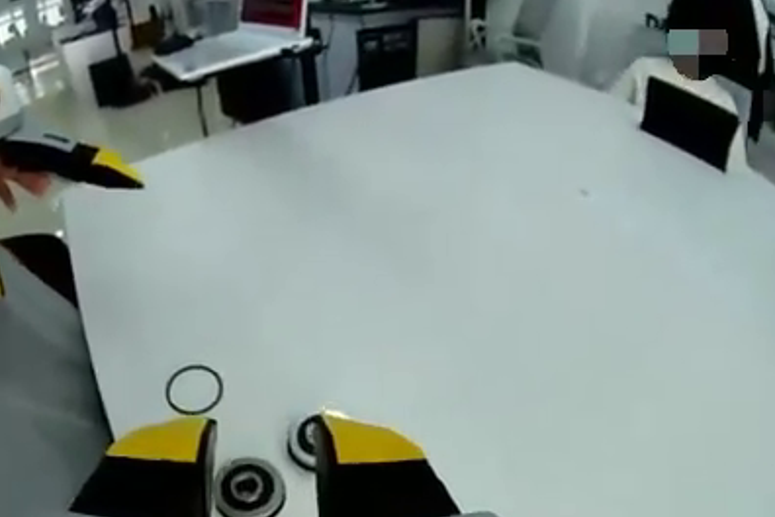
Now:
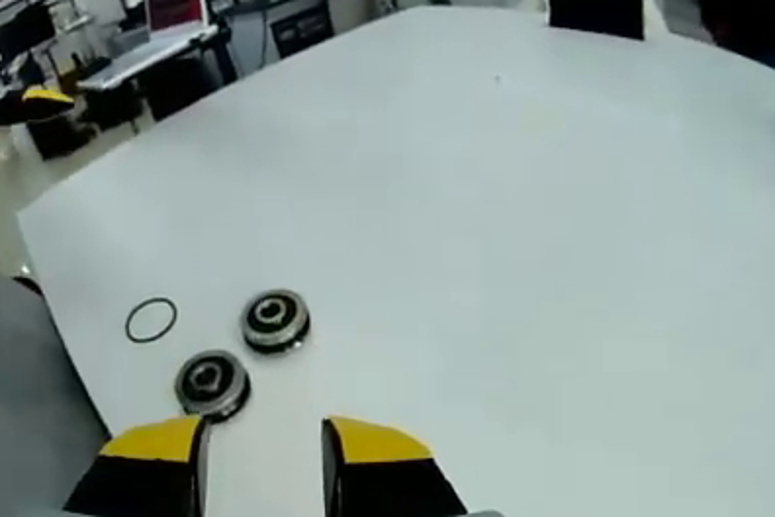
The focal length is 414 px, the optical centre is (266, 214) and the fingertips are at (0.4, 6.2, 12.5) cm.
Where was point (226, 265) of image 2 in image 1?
[272, 329]
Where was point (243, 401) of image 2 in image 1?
[275, 514]
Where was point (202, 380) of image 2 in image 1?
[242, 489]
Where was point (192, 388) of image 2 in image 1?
[231, 495]
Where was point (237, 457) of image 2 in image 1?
out of view
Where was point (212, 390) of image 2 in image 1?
[250, 501]
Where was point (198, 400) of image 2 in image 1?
[236, 507]
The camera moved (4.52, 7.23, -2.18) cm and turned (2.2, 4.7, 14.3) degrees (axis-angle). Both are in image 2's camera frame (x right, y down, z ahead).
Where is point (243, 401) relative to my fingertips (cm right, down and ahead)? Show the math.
In image 1: (275, 514)
Lens distortion: too large to triangulate
Depth ≈ 21.1 cm
Right of the camera ≈ -1.3 cm
Down from the camera ≈ 10.2 cm
Offset = (right, down, depth) − fingertips = (-1.3, 10.2, 21.1) − (0.4, 6.2, 12.5) = (-1.7, 4.0, 8.6) cm
Between the fingers? no
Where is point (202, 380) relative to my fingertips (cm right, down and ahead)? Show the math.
In image 1: (242, 489)
Lens distortion: too large to triangulate
Depth ≈ 21.6 cm
Right of the camera ≈ -3.5 cm
Down from the camera ≈ 9.3 cm
Offset = (right, down, depth) − fingertips = (-3.5, 9.3, 21.6) − (0.4, 6.2, 12.5) = (-3.9, 3.1, 9.1) cm
Between the fingers? no
